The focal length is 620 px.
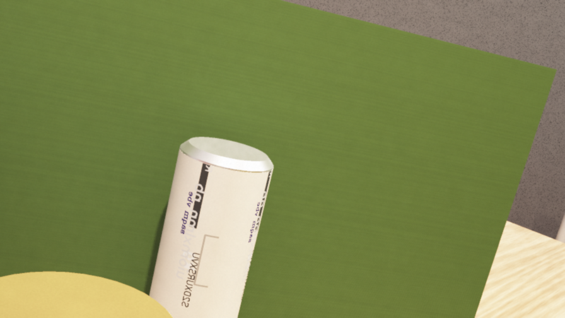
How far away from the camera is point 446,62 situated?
0.40 meters

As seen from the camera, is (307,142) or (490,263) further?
(490,263)

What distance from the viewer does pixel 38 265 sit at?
386 millimetres

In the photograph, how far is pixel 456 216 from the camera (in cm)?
43.0

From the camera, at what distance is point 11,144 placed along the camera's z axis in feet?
1.20

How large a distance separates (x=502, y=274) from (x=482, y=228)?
10.78 inches

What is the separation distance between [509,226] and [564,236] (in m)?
1.02

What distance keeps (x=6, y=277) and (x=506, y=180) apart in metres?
0.33

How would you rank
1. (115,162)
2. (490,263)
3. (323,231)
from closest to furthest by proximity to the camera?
(115,162), (323,231), (490,263)

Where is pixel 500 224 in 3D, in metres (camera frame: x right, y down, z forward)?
(0.154, 0.046, 0.438)

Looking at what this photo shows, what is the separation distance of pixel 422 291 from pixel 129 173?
220mm

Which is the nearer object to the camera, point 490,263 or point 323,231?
point 323,231

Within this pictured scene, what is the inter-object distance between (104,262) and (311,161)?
14.7 cm

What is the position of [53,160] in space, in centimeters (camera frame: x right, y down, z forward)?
(-13.7, 0.1, 37.1)

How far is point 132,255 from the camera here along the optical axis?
39.5 centimetres

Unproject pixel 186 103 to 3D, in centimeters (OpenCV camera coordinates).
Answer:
(-5.8, -3.4, 37.7)

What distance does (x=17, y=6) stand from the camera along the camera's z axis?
1.135 ft

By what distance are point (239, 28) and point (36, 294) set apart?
0.21 m

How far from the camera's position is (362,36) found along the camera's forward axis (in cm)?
38.5

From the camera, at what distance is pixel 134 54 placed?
1.193 ft

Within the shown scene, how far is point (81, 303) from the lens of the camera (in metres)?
0.20

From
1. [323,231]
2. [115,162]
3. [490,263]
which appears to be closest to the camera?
[115,162]
